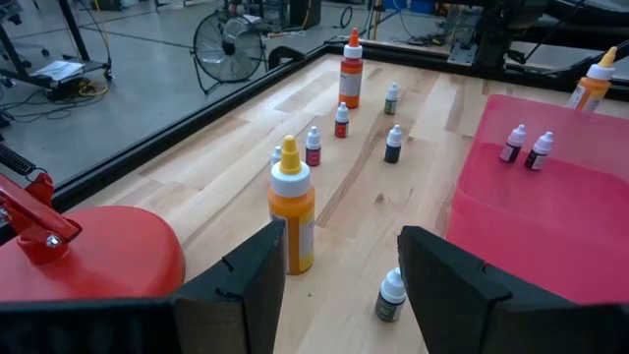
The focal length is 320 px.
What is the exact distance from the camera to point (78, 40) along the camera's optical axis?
83.81 inches

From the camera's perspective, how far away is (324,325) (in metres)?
0.237

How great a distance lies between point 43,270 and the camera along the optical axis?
0.235 m

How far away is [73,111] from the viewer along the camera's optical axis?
1.790m

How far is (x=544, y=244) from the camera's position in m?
0.253

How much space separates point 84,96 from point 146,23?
46.52 inches

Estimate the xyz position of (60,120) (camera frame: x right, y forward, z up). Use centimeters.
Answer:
(-139.3, 170.6, 32.3)

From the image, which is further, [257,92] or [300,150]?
[257,92]

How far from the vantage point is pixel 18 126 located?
5.411 ft

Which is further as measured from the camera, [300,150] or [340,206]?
[300,150]

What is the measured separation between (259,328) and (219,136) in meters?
0.409

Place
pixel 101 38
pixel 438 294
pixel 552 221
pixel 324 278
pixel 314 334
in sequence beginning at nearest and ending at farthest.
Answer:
pixel 438 294
pixel 314 334
pixel 324 278
pixel 552 221
pixel 101 38

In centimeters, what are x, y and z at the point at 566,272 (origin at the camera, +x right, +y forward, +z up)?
(20.7, 26.2, -7.7)

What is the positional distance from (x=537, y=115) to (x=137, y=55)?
283.8 centimetres

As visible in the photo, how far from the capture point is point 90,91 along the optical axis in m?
1.984

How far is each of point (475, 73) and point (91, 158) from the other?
62.07 inches

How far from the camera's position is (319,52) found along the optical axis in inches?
29.37
